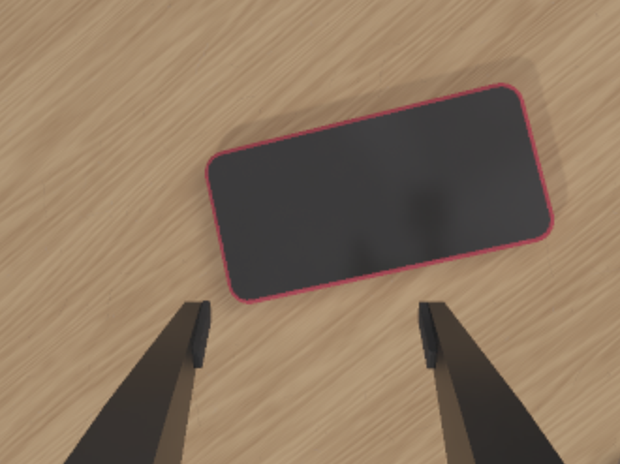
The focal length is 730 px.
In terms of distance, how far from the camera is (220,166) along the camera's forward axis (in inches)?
13.39

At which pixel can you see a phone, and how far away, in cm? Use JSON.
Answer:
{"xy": [378, 194], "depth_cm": 32.9}

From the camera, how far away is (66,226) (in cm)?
36.2

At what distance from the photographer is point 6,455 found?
0.370 meters

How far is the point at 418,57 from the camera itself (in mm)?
332

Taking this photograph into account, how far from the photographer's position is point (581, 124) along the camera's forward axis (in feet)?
1.057

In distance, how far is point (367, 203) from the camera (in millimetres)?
330

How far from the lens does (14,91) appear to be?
36.4 cm

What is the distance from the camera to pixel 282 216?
33.6 cm
